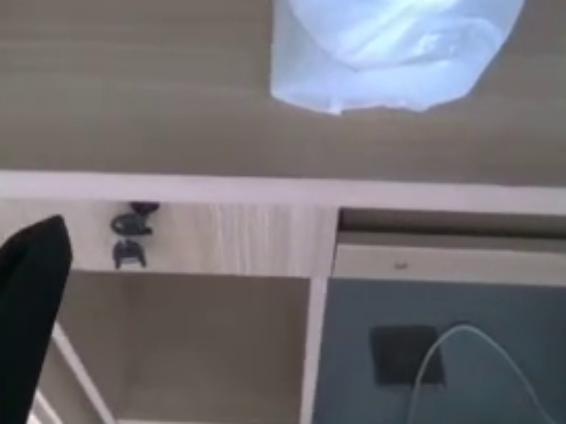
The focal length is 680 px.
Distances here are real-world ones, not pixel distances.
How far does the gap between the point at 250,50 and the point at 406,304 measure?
0.747m

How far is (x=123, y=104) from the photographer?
491 mm

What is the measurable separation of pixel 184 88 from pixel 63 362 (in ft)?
1.489

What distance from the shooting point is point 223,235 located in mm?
526

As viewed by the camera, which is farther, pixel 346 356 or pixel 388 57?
pixel 346 356

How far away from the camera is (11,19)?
1.796ft

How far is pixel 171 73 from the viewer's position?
512 millimetres

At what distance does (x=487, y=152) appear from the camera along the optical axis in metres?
0.473

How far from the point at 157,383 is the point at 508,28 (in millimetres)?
714

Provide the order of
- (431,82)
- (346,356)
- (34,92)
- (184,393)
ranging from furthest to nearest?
1. (346,356)
2. (184,393)
3. (34,92)
4. (431,82)

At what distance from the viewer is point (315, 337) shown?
2.295 ft

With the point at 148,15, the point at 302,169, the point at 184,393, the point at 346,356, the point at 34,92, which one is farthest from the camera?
the point at 346,356

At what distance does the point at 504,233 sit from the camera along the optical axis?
0.548 m

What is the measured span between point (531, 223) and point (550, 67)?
116 millimetres

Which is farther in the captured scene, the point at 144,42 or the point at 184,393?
the point at 184,393

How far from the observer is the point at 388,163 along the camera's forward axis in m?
0.464

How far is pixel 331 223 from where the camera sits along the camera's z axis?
1.686ft

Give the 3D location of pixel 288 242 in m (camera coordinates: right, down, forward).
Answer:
(0.002, 0.025, 0.532)

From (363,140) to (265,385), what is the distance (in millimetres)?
583

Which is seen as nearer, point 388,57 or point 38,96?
point 388,57

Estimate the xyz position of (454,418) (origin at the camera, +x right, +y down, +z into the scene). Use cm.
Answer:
(26.0, 32.1, 105.9)

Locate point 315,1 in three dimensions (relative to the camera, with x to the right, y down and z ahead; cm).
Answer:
(1.8, -12.6, 43.4)

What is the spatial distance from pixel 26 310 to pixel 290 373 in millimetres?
909
